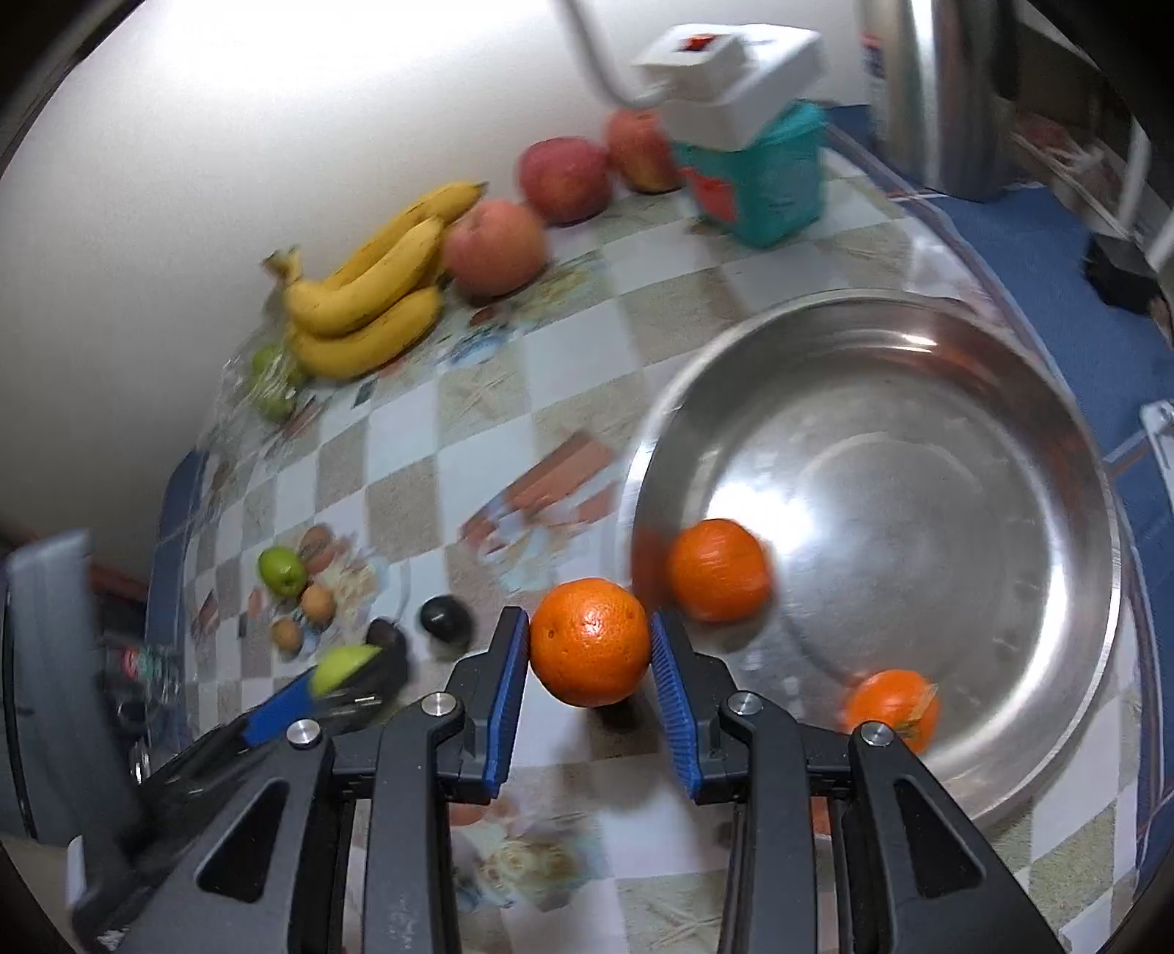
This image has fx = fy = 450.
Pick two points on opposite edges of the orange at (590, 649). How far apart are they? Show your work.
Actual size: about 3.6 cm
Edges: (590, 578), (590, 707)
Apparent size = 707 - 578 = 129 px
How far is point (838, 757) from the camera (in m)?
0.06
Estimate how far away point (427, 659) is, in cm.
22.7
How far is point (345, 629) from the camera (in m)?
0.26
